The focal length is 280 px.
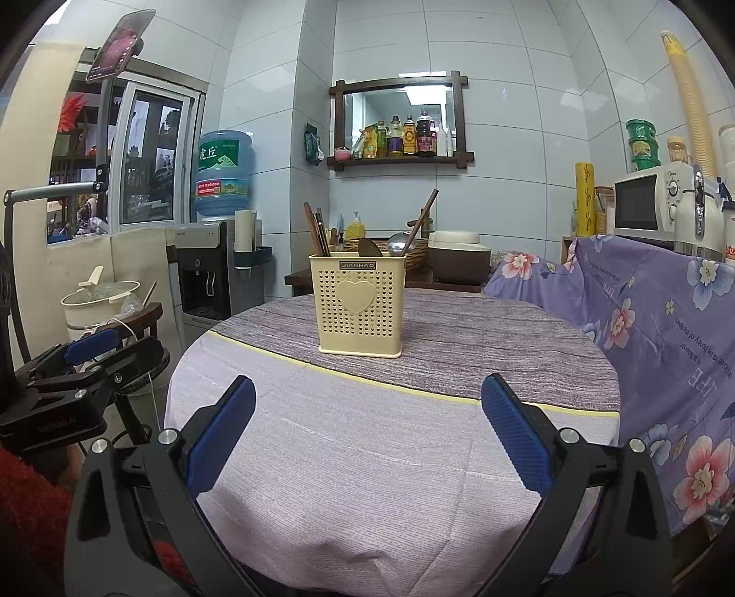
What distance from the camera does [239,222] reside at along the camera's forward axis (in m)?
1.01

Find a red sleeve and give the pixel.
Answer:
(28, 501)

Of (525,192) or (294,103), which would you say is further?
(525,192)

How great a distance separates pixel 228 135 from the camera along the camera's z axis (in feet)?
3.13

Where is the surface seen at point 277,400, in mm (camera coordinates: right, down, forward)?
(-110, 125, 313)

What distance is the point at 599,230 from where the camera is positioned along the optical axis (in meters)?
0.93

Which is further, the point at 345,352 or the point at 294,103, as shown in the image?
the point at 294,103

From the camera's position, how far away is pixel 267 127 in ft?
3.64

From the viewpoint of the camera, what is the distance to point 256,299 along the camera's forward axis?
1.25m

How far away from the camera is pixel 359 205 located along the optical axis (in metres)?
1.49

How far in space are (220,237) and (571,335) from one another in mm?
1158

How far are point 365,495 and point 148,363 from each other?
181 mm

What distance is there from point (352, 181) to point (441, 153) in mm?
512

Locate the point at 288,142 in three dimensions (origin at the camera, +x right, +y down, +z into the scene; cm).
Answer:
(-35.8, -69.1, 110.1)

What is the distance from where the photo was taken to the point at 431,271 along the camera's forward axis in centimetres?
116.9

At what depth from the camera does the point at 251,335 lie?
51.4cm

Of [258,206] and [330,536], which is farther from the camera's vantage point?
[258,206]

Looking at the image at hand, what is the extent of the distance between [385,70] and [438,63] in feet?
1.02
